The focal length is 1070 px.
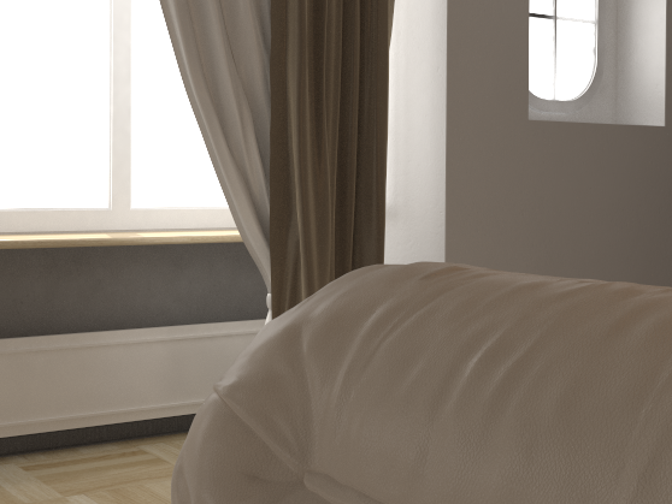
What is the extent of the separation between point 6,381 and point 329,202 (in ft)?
4.31

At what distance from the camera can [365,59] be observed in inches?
148

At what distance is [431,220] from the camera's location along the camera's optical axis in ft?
12.9

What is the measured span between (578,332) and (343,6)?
2.83 meters

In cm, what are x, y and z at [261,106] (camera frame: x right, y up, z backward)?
(-25, 49, -360)

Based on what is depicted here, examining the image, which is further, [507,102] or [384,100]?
[507,102]

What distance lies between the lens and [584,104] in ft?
15.1

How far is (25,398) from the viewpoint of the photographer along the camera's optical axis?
3.78 metres

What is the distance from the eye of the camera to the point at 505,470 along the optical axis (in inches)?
39.5

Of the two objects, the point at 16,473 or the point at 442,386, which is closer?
the point at 442,386

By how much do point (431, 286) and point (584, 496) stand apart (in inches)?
15.9

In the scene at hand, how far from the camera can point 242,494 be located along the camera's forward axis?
1.24m

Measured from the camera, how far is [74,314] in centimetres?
399

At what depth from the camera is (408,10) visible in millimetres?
3988

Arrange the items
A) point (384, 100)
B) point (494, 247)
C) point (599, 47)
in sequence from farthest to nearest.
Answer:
1. point (599, 47)
2. point (494, 247)
3. point (384, 100)

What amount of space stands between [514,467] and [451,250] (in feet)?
9.57

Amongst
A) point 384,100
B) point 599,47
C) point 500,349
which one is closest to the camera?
point 500,349

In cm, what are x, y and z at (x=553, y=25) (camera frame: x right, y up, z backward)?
(90, 94, -450)

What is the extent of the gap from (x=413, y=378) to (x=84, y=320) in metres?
3.06

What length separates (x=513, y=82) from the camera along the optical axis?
404 centimetres

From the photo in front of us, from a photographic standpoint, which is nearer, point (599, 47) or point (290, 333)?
point (290, 333)

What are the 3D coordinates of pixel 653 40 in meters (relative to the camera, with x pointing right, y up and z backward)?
(1.33, 0.90, -4.60)

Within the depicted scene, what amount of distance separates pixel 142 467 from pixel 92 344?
501mm
